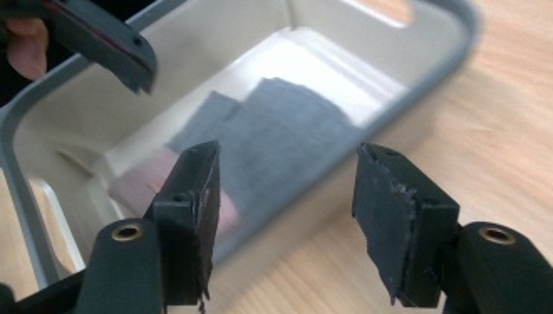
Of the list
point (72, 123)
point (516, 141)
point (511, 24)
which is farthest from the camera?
point (511, 24)

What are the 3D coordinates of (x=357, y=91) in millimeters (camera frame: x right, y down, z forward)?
(64, -52, 295)

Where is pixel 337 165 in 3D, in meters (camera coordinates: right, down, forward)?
(0.029, 0.004, 0.175)

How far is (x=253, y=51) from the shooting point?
0.34 m

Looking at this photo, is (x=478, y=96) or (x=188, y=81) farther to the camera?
(x=188, y=81)

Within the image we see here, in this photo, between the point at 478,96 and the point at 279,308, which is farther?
the point at 478,96

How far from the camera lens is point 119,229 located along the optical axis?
6.9cm

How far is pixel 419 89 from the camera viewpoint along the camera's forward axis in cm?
18.4

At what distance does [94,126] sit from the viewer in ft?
0.95

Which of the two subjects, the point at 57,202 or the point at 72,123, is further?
the point at 72,123

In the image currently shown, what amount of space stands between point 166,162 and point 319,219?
135mm

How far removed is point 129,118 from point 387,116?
0.22 meters

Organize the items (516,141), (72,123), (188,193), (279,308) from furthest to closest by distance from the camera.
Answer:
(72,123), (516,141), (279,308), (188,193)

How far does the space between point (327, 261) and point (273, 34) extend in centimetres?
22.1

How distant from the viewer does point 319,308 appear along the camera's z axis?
221 millimetres

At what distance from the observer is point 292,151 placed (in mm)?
267

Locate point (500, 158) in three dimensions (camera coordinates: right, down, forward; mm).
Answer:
(147, 1, 249)

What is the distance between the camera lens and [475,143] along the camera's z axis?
258 millimetres

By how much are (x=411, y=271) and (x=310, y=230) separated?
0.16 meters

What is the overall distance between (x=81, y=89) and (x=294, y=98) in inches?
6.43

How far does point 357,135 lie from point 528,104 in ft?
0.55

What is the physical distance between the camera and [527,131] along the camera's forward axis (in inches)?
10.08

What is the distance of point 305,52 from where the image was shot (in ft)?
1.08
